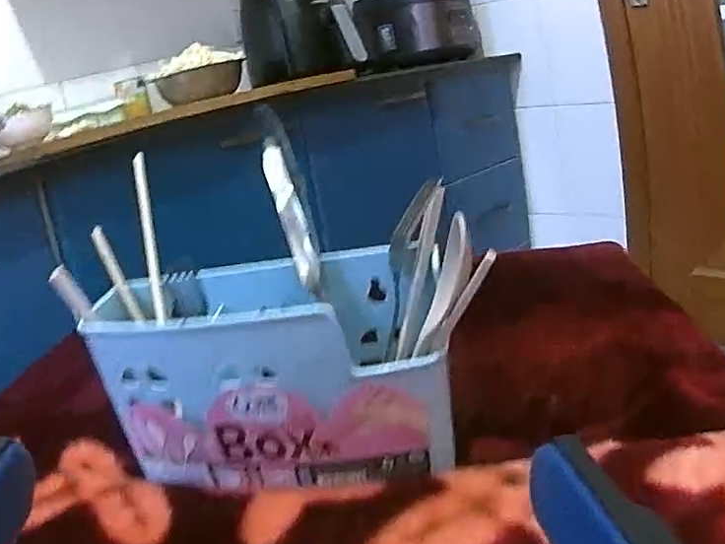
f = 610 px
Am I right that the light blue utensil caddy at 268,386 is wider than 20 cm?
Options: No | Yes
No
